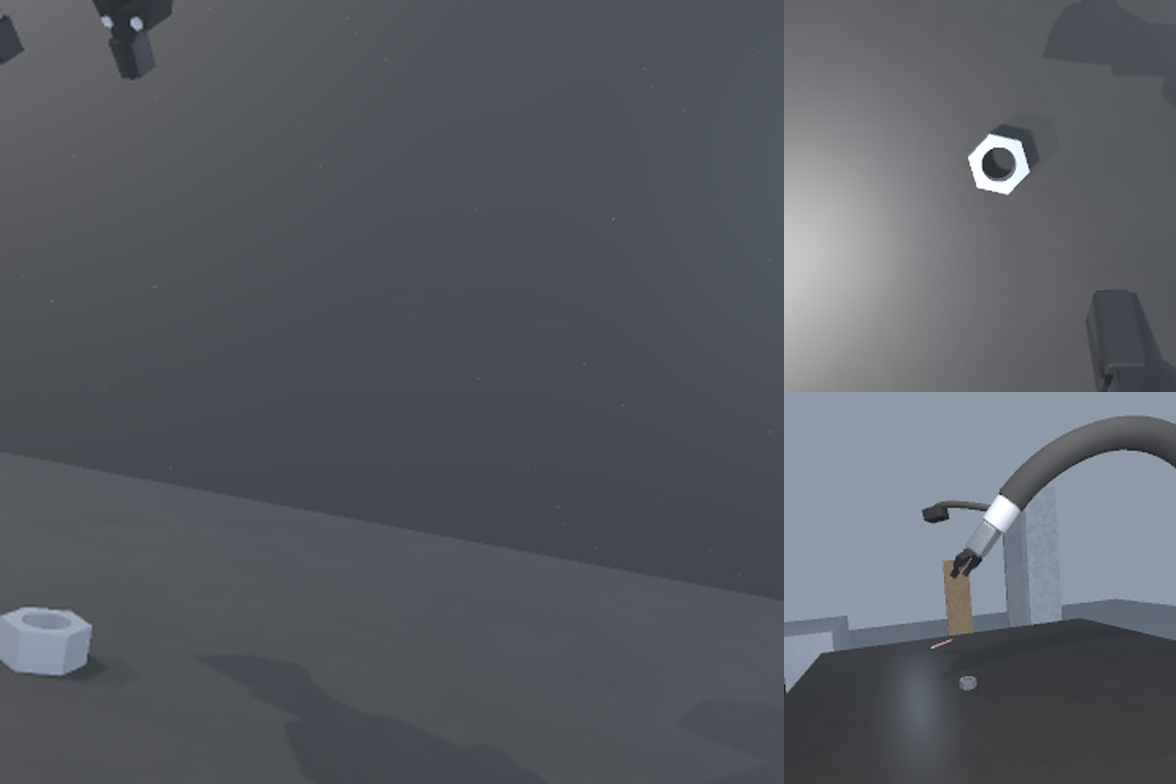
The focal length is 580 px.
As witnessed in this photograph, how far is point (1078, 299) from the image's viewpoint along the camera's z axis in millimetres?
373

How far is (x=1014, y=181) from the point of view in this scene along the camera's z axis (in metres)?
0.344

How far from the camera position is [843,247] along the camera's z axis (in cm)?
36.5

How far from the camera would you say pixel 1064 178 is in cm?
36.1

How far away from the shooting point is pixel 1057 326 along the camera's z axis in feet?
1.233
